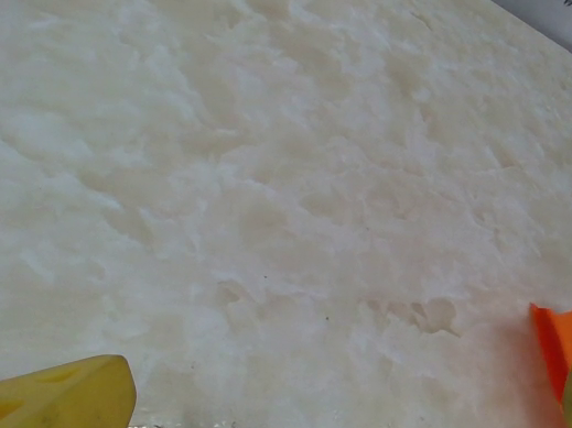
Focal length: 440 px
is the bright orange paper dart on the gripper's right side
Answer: yes
